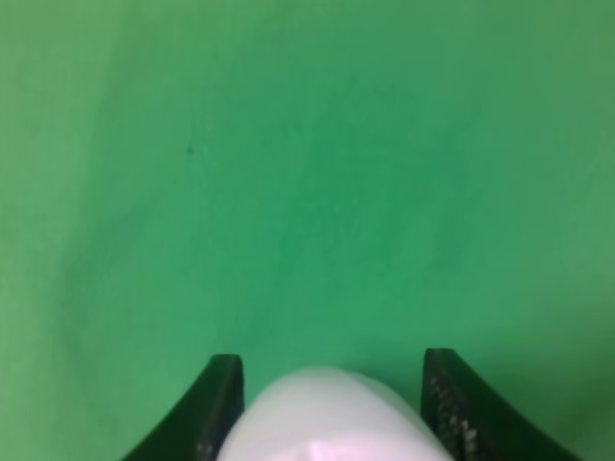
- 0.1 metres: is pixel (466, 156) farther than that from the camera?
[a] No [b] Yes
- [b] Yes
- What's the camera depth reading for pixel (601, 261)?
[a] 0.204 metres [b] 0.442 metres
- [a] 0.204 metres
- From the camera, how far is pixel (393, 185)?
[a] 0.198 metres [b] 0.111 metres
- [a] 0.198 metres
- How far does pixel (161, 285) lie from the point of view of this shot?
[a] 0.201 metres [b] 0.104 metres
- [a] 0.201 metres
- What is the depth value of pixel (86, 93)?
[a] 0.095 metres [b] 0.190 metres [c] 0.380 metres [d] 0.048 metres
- [b] 0.190 metres
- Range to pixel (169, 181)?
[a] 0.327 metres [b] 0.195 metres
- [b] 0.195 metres
